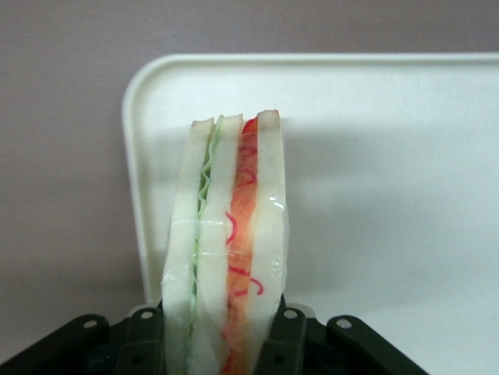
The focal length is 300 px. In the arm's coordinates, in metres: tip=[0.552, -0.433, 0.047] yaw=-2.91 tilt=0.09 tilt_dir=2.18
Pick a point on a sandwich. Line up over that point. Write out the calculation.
Sandwich: pixel (230, 258)
Spot straight below the gripper: (231, 249)
Offset right in the image ≈ 0.003 m
Offset up in the image ≈ 0.039 m, ignoring height (the point only appears below the landing spot because of the viewpoint)
Image right, in the arm's axes = (cos(yaw), sin(yaw)) = (cos(-2.91), sin(-2.91)) = (-0.973, -0.230)
Image up, in the arm's axes = (-sin(yaw), cos(yaw)) = (0.230, -0.973)
Move = offset right * image right + offset up * image up = 0.003 * (-0.973, -0.230) + 0.039 * (0.230, -0.973) = (0.006, -0.039) m
New position = tip + move = (0.552, -0.433) + (0.006, -0.039) = (0.558, -0.472) m
Length of the move = sqrt(0.006^2 + (-0.039)^2) = 0.039 m
Lined up before moving (within 0.02 m)? 0.039 >= 0.02, so no
